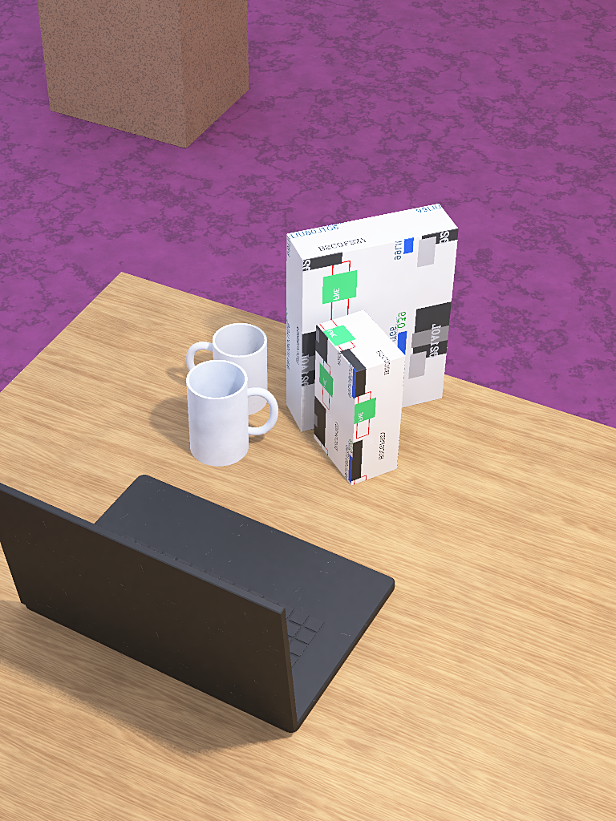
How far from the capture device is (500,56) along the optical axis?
4409 mm

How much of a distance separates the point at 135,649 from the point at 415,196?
2488mm

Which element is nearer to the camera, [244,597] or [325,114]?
[244,597]

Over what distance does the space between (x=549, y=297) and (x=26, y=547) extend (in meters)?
2.241

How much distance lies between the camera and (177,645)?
146.6 centimetres

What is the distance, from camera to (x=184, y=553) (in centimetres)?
164.5

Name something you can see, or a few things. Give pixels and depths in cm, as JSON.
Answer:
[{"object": "mug", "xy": [224, 415], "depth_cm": 171.6}, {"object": "laptop", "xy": [192, 604], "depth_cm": 138.5}]

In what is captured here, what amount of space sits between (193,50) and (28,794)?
2.774 metres

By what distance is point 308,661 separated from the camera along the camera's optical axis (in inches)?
60.28

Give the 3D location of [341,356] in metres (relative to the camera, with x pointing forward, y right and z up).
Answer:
(1.652, 0.038, 0.062)

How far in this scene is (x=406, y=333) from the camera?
1.772m

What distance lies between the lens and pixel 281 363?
6.290 feet

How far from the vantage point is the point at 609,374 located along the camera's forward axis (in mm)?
3291

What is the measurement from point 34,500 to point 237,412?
1.214 feet

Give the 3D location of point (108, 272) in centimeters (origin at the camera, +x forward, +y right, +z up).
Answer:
(356.0, -49.0, 34.0)

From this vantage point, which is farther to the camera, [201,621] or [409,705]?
[409,705]

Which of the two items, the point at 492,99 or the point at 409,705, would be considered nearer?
the point at 409,705

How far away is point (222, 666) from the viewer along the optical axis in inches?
56.95
